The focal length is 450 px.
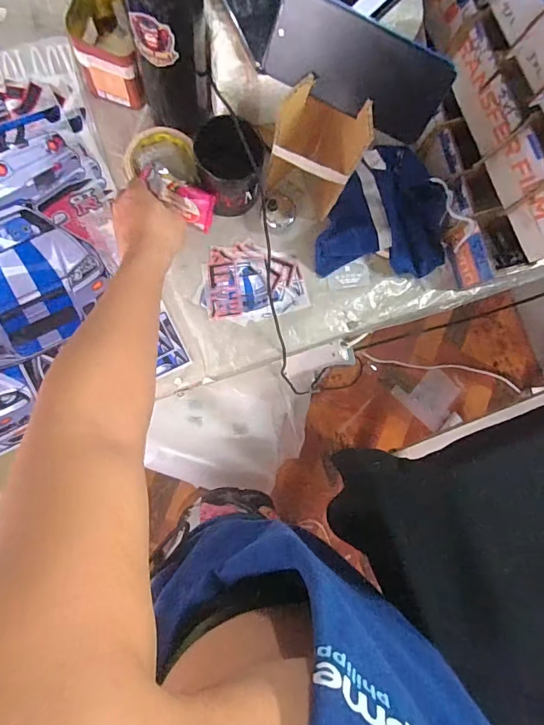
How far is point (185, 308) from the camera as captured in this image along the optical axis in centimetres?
58.0

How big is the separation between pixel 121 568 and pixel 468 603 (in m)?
0.429

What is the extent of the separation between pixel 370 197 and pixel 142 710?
22.86 inches

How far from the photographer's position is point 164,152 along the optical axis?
595 mm

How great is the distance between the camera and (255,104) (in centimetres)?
57.0

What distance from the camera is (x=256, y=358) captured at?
0.588m

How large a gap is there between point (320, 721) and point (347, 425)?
1.218 metres

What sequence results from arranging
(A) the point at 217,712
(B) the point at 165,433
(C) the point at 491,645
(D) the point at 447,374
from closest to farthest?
(A) the point at 217,712
(C) the point at 491,645
(B) the point at 165,433
(D) the point at 447,374

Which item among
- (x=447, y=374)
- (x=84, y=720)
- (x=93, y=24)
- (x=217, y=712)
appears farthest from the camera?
(x=447, y=374)

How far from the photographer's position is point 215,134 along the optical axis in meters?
0.510

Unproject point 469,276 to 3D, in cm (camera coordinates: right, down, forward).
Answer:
(26.2, -11.4, 59.8)

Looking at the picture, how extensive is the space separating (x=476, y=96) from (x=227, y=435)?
27.73 inches

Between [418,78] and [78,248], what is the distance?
434 millimetres

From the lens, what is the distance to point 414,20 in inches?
19.79

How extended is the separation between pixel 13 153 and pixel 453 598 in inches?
29.57

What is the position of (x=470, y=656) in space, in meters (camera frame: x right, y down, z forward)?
(0.200, 0.297, 0.455)

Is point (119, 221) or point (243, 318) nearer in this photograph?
point (119, 221)

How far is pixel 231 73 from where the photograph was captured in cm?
50.6

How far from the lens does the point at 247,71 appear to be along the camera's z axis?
517mm

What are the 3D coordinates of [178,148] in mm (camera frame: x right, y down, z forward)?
(-125, -287, 603)

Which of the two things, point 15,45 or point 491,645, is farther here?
point 15,45

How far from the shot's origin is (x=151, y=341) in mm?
414
